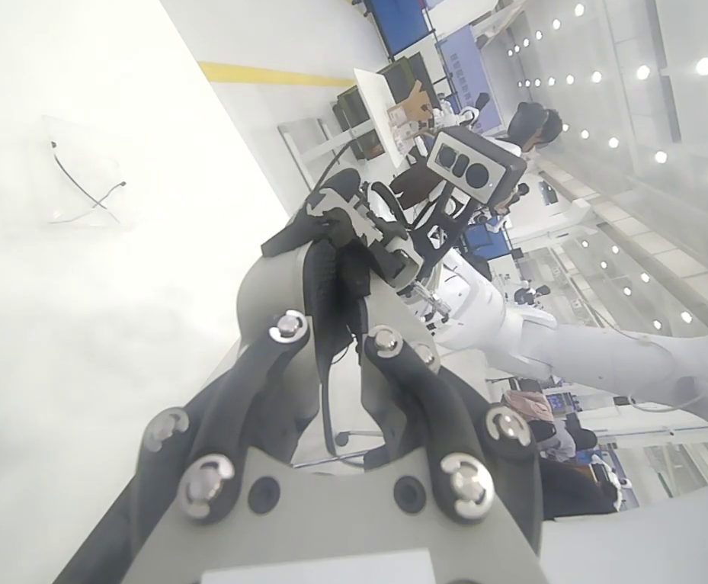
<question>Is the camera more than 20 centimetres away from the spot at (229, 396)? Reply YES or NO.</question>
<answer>NO</answer>
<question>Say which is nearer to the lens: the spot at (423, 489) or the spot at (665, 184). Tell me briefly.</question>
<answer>The spot at (423, 489) is nearer.</answer>
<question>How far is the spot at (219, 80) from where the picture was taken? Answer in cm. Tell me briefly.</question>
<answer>164.4 centimetres.</answer>
